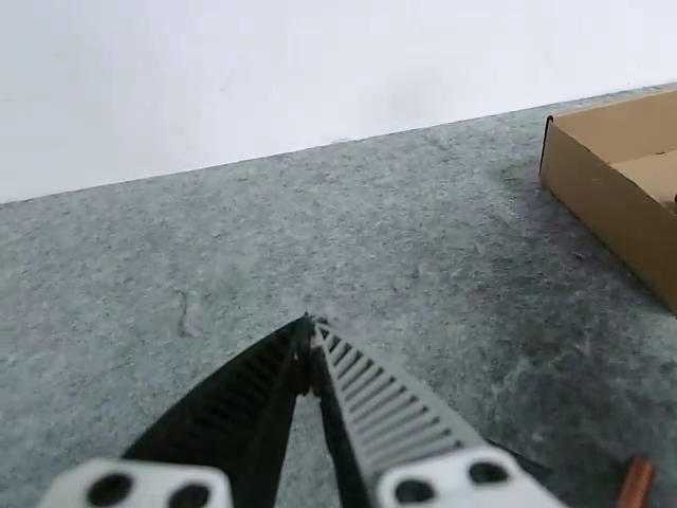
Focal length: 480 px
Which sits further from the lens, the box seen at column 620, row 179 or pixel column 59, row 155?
It's pixel column 59, row 155.

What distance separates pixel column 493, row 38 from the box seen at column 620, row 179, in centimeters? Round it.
I get 21 centimeters.

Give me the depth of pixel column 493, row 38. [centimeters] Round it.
Roughly 41 centimeters from the viewpoint.

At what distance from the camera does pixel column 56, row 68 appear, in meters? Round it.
Its depth is about 0.39 meters.

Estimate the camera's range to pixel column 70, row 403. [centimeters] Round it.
Looks like 26 centimeters.

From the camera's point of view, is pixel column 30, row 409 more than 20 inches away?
no

